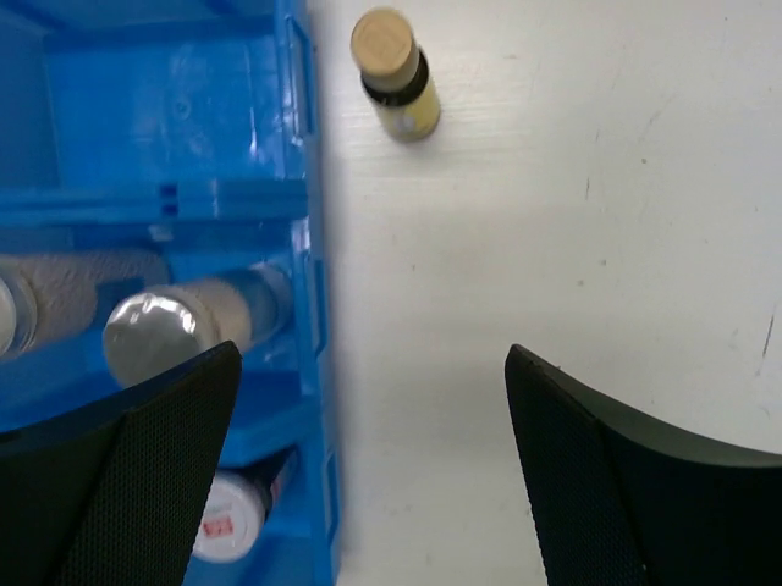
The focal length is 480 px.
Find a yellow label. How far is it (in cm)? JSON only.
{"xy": [408, 122], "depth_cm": 29.7}
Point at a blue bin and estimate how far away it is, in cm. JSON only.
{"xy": [159, 119], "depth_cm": 37.5}
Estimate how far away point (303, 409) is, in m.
0.331
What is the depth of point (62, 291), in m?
0.283
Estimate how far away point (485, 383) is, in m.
0.383
